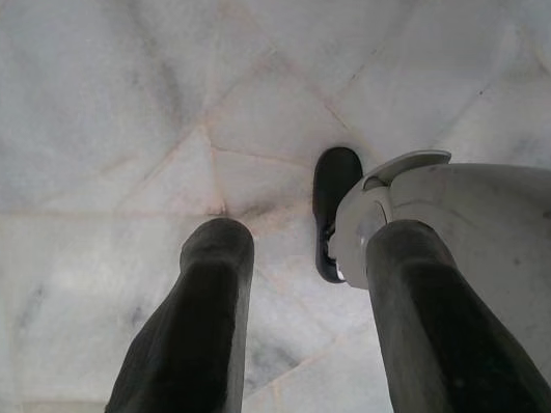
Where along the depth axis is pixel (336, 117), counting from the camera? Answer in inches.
Around 22.4 in
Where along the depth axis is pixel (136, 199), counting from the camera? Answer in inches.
Around 23.6 in
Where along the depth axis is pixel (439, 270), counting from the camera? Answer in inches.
Around 3.0 in
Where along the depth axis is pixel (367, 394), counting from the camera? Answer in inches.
Around 24.7 in
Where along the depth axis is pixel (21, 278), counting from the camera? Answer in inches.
Around 24.8 in
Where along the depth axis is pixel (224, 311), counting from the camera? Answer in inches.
Around 2.6 in
